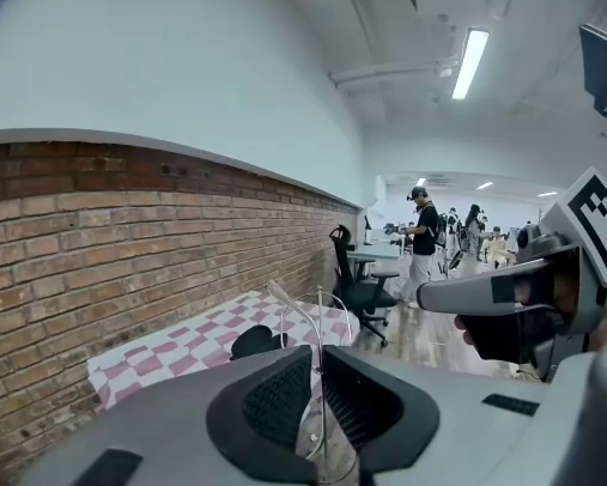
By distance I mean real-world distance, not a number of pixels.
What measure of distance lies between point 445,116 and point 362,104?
1.553 metres

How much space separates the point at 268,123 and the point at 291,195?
22.68 inches

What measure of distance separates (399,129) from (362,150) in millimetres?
810

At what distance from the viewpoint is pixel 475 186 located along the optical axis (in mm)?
3965

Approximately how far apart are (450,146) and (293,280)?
340.3 cm

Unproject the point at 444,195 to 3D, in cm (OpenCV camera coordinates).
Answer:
(417.6, -149.3, 446.1)

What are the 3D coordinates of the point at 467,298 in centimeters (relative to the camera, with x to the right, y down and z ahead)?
(12.0, 3.9, 9.9)

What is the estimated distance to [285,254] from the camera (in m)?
1.347

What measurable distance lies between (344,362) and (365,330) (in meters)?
2.001

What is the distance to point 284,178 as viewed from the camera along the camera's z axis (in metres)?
1.138

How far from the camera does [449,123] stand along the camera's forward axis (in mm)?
2319

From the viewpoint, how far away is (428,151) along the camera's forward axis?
2.601 meters

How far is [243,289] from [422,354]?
64.25 inches

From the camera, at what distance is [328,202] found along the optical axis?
81.47 inches

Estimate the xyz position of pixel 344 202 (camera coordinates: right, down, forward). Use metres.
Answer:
(0.562, -0.565, 2.456)

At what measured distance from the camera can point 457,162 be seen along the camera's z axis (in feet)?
7.747

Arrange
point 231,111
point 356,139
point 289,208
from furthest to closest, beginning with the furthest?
point 356,139 → point 289,208 → point 231,111

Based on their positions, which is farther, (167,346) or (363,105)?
(363,105)

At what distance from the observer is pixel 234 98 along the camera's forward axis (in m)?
0.682

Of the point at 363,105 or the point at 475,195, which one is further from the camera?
the point at 475,195

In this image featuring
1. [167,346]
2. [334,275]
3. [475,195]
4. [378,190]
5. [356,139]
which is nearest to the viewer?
[167,346]

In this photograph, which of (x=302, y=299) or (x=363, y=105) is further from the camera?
(x=363, y=105)

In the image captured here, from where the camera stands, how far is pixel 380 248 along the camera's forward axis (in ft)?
8.338
